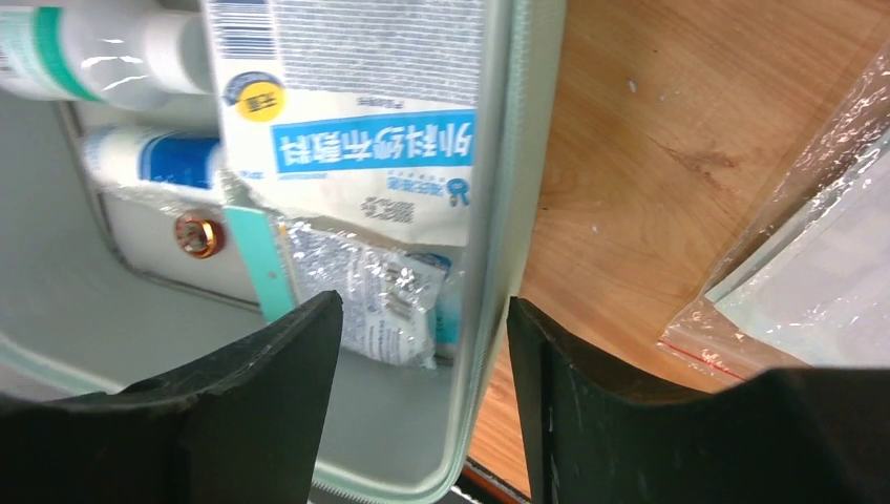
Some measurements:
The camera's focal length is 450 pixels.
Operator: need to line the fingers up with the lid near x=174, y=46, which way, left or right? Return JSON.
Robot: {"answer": "left"}
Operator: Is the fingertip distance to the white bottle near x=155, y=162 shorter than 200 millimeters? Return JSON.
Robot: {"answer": true}
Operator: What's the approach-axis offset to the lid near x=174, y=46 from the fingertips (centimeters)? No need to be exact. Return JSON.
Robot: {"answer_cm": 7}
